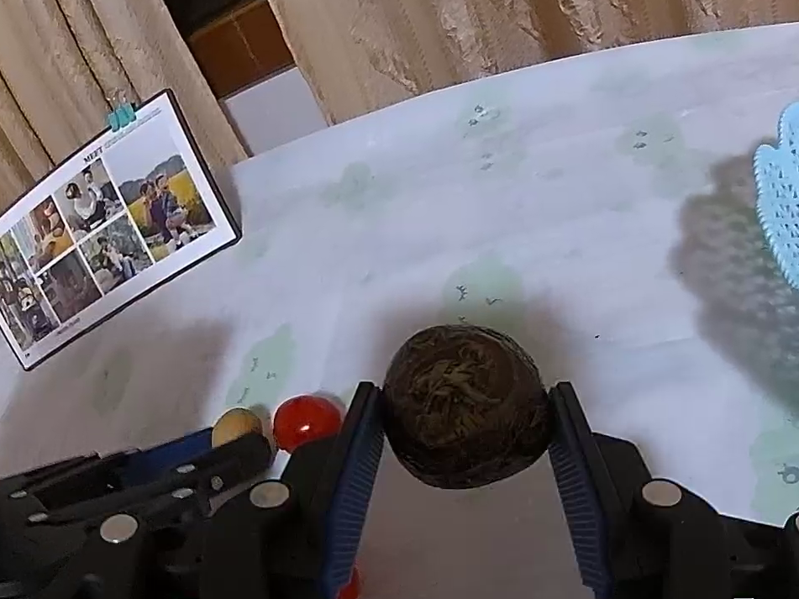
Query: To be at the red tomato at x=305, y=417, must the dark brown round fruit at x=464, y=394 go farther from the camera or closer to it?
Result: farther
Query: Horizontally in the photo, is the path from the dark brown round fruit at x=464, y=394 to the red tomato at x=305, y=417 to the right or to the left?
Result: left
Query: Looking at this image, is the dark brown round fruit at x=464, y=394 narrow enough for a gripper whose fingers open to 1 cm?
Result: no
